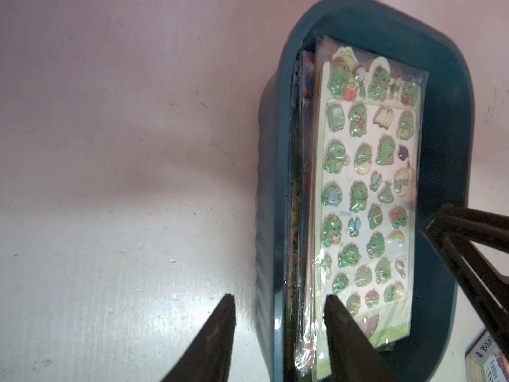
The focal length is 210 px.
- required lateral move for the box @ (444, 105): right
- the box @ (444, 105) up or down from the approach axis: up
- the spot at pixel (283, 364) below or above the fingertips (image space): below
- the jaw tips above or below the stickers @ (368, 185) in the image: below
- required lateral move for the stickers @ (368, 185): right
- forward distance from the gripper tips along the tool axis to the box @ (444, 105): 0.119m
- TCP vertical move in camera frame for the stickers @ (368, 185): up
